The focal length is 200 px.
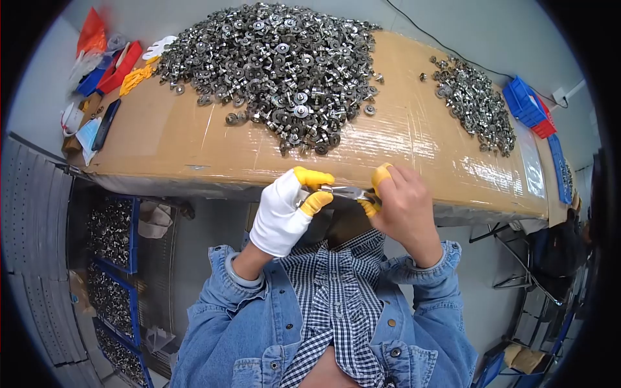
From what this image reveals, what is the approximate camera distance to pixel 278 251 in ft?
0.836

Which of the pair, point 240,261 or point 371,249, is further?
point 371,249

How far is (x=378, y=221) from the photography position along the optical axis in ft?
0.804

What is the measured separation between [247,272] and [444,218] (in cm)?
41.2

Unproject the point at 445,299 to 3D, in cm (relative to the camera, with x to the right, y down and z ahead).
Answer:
(26.0, 18.2, 25.7)

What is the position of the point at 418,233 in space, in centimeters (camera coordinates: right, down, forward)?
(14.9, 4.5, 22.3)

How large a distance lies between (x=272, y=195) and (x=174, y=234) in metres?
0.877

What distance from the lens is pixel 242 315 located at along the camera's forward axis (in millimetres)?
250

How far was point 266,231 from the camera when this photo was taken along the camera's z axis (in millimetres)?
245

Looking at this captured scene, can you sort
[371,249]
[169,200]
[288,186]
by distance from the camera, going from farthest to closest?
[169,200] → [371,249] → [288,186]

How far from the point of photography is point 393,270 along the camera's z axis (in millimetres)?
339

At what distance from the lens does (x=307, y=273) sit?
0.389m

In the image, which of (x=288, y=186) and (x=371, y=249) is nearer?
(x=288, y=186)

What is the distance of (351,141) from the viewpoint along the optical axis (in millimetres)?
319

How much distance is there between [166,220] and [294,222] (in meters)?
0.871

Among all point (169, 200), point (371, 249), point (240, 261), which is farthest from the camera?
point (169, 200)

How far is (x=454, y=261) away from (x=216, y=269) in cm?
40.4

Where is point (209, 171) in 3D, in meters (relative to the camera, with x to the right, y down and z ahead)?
(-0.159, -0.047, 0.313)

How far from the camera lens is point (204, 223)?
0.989 m

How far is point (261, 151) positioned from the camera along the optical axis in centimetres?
31.8

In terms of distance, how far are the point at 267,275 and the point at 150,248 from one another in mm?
890

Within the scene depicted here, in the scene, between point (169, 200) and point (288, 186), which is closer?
point (288, 186)

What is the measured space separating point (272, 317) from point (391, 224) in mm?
205
